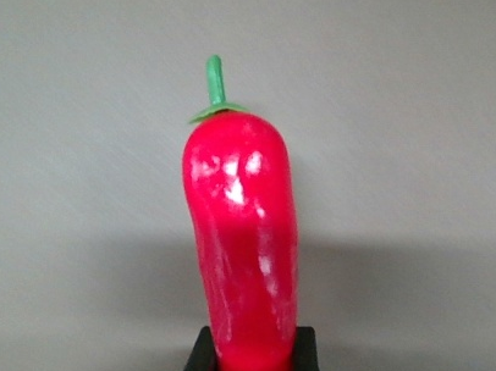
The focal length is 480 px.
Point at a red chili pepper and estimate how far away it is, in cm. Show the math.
Position in the image: (240, 244)
Endpoints: (199, 262), (296, 254)
Span in the image = sqrt((296 - 199)**2 + (262 - 254)**2) = 97 px
Real span ~ 2.8 cm
Depth = focal length * real span / span in the image = 480 * 2.8 / 97 = 13.9 cm
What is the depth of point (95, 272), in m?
0.18
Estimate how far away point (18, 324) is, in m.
0.18
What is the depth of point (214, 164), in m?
0.13
